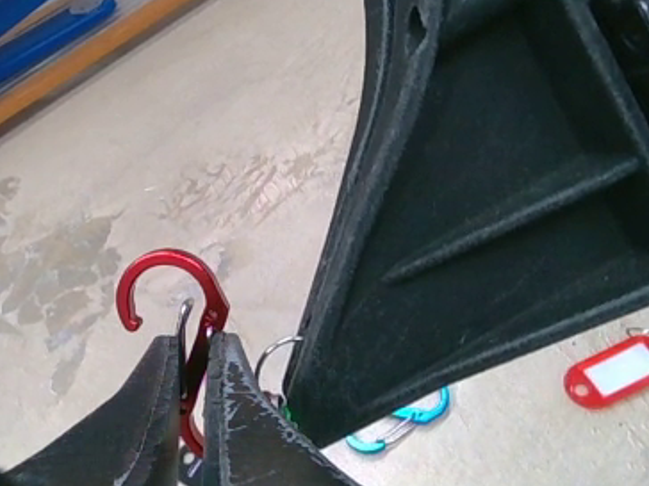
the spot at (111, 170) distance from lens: 435 mm
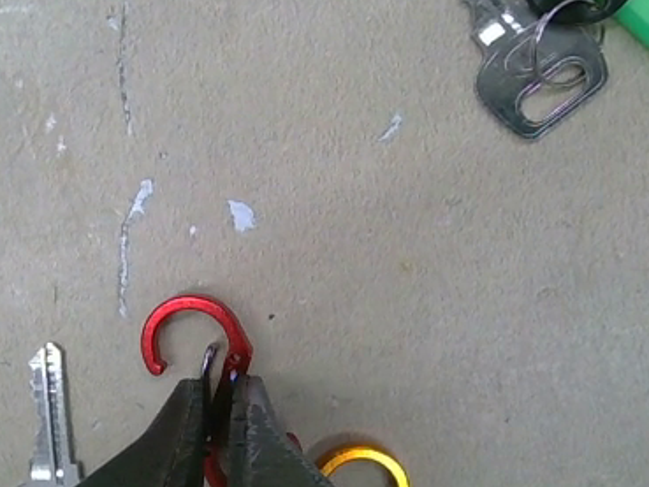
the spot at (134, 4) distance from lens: 142 mm
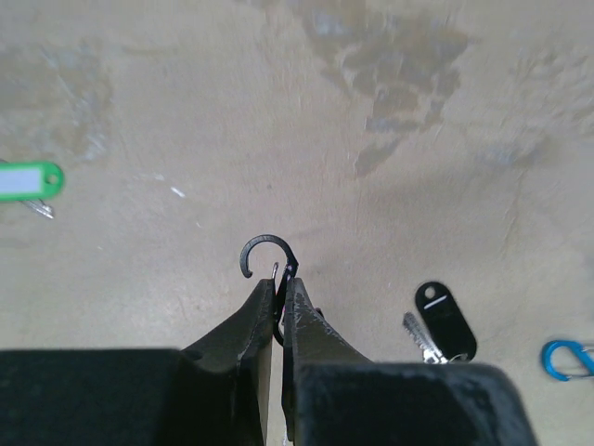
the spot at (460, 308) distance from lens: 209 mm
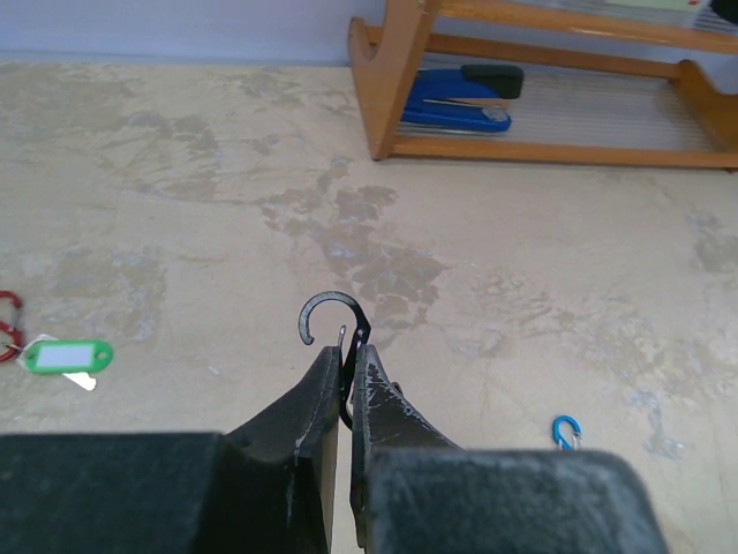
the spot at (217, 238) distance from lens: 360 mm
